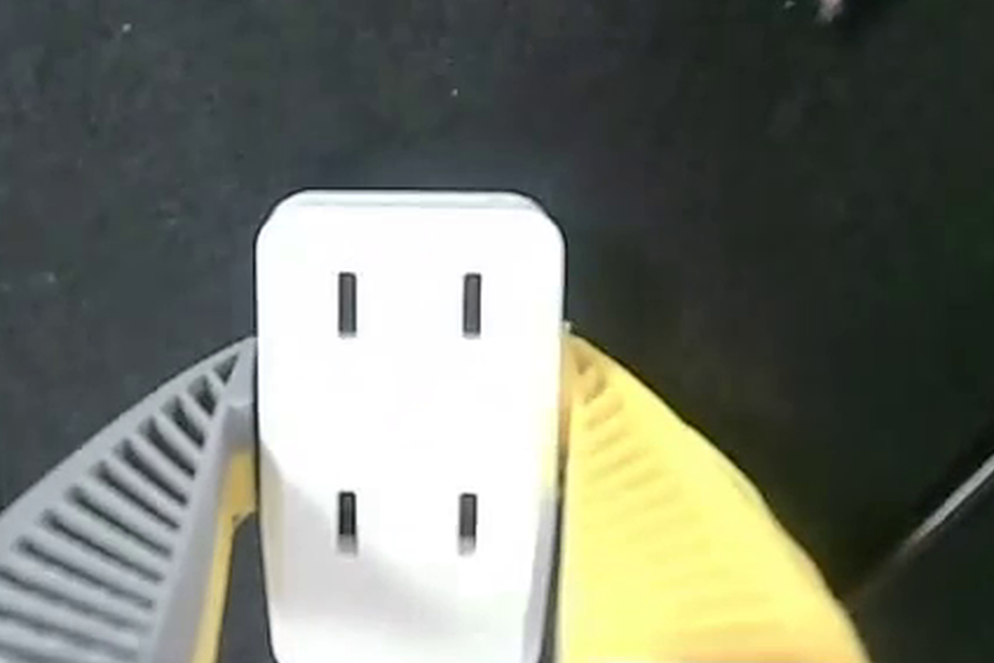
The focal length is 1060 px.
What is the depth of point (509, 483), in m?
0.10
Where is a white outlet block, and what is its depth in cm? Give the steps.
Location: (411, 308)
Opposite edges: (261, 458), (556, 458)
Apparent span = 556 − 261 = 295 px
Actual span ≈ 2.9 cm
Distance = focal length × actual span / apparent span = 1060 × 2.9 / 295 = 10.4 cm
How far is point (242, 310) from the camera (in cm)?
12.4
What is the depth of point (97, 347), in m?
0.13
